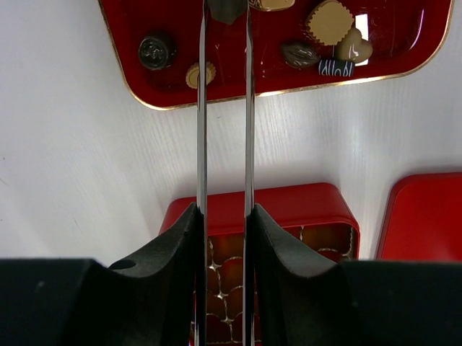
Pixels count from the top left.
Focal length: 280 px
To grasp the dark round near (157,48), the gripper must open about 27 mm.
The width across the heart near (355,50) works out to 24 mm.
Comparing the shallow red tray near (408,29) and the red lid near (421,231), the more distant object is the red lid.
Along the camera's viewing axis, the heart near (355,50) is 210 mm out.
